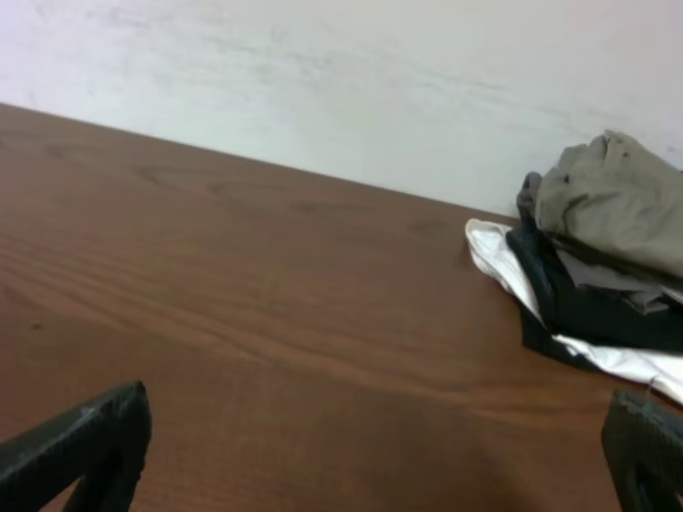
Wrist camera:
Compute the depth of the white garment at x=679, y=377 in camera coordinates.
337 millimeters
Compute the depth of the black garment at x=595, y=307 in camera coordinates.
342 millimeters
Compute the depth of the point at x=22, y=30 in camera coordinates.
622 millimeters
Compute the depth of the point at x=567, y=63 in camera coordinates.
500 millimeters
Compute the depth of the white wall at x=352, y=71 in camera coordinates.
557 millimeters
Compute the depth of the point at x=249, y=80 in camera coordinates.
589 millimeters
